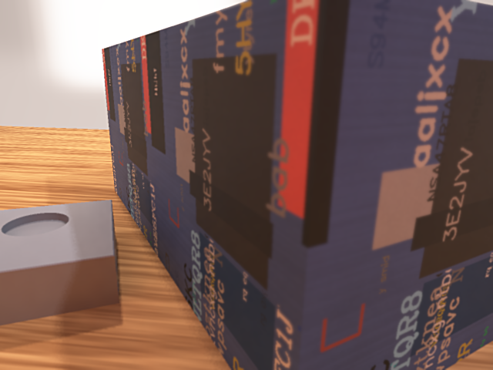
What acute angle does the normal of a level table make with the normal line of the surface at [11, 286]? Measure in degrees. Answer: 90
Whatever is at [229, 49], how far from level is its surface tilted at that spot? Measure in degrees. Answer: 90
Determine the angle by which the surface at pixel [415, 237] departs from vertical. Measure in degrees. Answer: 0
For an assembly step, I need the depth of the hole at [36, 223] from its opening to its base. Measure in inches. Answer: 0.2
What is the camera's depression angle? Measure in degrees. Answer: 17
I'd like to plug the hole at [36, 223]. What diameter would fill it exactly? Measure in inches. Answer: 1.3
